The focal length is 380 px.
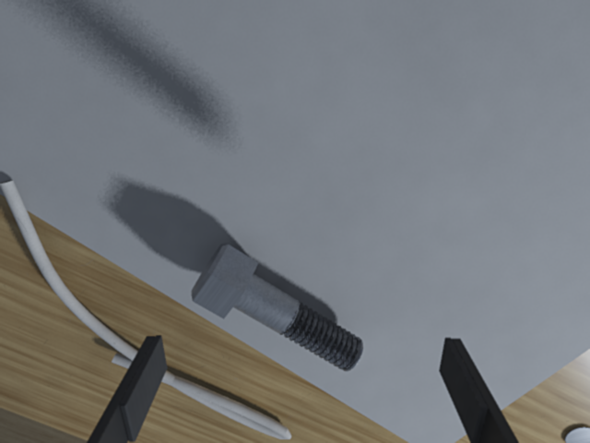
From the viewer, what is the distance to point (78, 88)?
173mm

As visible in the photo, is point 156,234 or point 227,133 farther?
point 156,234

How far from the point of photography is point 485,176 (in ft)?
0.598

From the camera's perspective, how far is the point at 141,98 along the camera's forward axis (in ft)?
0.569

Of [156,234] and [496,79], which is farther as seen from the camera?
[156,234]

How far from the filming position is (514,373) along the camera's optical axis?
0.755 feet

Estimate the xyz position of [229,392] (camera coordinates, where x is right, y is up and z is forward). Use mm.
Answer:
(-43, -111, 249)

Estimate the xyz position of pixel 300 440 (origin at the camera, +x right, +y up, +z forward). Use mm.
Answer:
(4, -151, 265)

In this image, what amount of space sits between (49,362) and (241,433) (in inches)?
5.27

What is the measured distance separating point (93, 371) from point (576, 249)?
28.9cm

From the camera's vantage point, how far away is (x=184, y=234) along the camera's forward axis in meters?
0.201

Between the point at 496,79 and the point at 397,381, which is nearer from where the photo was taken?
the point at 496,79

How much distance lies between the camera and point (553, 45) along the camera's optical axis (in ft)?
0.521

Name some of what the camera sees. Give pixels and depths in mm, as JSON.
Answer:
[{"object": "coin", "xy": [578, 435], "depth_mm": 250}, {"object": "bolt", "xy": [272, 307], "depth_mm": 188}]

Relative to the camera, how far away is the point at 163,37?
0.163 m

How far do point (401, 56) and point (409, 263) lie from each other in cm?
10.1

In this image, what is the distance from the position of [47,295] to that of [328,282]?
0.163 meters

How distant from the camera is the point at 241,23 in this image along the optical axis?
160 millimetres
